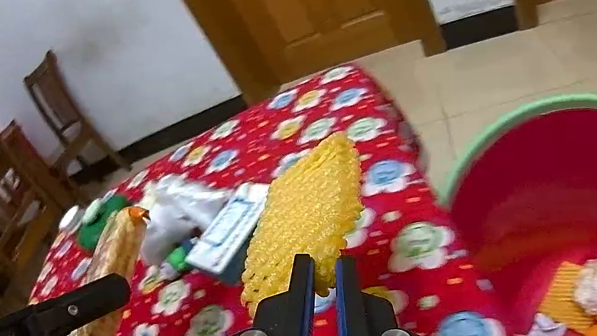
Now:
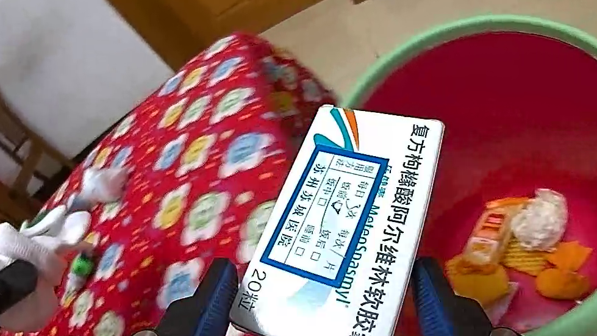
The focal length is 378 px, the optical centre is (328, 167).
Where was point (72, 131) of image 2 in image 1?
[125, 124]
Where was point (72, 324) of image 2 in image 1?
[157, 311]
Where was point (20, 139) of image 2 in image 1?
[69, 120]
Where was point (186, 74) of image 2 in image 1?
[299, 94]
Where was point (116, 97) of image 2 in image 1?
[178, 101]
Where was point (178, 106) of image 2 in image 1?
[294, 122]
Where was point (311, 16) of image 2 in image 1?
[382, 60]
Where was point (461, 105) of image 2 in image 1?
[554, 168]
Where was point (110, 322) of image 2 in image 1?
[215, 314]
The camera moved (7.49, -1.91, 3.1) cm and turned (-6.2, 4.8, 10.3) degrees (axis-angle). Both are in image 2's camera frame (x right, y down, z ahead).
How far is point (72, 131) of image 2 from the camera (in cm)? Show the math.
Match in image 1: (125, 124)
Lens distortion: too large to triangulate
Depth by eye ≈ 183.5 cm
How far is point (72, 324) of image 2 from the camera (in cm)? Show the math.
Match in image 1: (157, 311)
Lens distortion: too large to triangulate
Depth by eye ≈ 25.2 cm
